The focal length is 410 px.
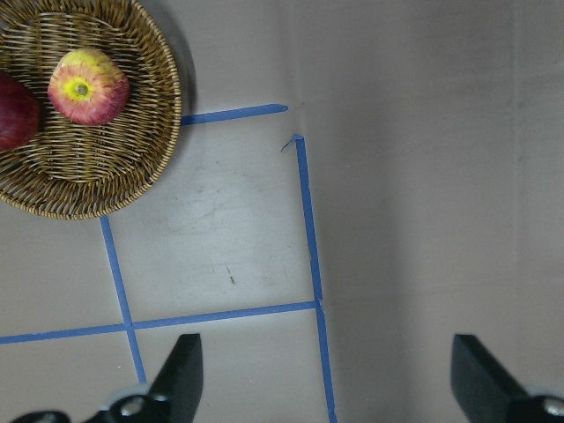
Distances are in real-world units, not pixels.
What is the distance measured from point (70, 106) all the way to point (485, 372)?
1.325 feet

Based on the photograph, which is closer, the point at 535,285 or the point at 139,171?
the point at 139,171

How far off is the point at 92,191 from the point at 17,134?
0.090 m

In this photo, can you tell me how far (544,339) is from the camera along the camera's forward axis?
508 millimetres

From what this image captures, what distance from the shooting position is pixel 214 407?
0.531 m

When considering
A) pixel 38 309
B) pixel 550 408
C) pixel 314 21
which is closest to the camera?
pixel 550 408

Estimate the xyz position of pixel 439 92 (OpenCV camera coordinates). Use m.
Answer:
(0.159, -0.127, 0.439)

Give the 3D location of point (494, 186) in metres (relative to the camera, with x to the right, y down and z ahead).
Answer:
(0.231, -0.029, 0.463)

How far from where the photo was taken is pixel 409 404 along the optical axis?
529 mm

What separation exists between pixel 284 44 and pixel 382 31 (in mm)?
103

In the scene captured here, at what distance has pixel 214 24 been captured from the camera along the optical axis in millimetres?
423

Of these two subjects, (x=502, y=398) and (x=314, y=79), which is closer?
(x=502, y=398)

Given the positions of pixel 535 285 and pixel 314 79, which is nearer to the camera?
pixel 314 79

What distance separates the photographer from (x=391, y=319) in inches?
19.69

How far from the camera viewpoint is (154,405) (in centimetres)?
10.2

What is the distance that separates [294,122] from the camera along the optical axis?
447 millimetres

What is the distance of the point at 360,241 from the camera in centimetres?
47.7

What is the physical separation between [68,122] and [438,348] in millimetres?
504

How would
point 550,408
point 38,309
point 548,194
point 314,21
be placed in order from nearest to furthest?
point 550,408 → point 314,21 → point 548,194 → point 38,309

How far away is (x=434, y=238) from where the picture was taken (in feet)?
1.564

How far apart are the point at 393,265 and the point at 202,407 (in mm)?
305

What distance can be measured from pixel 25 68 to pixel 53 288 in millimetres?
252

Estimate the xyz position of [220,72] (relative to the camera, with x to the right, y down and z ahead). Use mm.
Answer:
(-73, -147, 435)
